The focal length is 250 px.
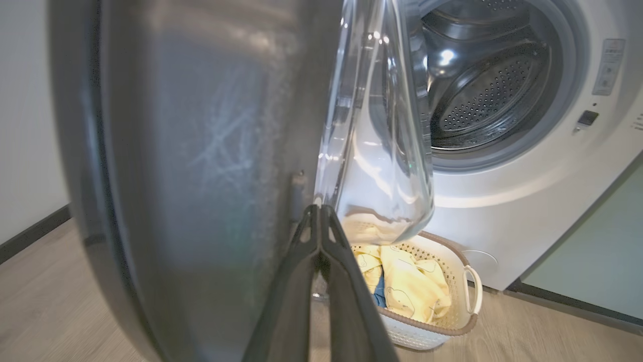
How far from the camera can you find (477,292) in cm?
44.4

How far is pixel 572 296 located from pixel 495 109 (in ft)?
1.69

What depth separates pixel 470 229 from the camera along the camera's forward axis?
0.53 metres

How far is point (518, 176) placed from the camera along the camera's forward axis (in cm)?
44.7

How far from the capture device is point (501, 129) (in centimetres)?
42.4

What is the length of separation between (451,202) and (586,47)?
0.32 meters

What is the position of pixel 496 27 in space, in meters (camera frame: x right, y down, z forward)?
(0.260, -0.219, 0.352)

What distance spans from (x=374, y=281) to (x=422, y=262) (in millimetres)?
124

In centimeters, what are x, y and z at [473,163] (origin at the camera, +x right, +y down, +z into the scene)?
(29.3, -2.2, 46.8)

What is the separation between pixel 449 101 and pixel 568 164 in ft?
0.73

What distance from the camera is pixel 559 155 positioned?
40.3cm

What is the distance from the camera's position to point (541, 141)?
404mm

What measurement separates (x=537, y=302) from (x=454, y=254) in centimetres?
31.7

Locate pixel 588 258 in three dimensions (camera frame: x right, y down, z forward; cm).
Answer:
(55.0, 17.2, 47.5)

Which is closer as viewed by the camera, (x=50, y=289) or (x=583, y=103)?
(x=583, y=103)

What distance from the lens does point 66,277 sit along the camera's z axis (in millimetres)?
570

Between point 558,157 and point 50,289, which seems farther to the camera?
point 50,289

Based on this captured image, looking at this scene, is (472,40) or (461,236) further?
(461,236)

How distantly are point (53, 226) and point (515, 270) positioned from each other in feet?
4.03

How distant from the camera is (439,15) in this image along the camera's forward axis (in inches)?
14.55

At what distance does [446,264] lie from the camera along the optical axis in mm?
555
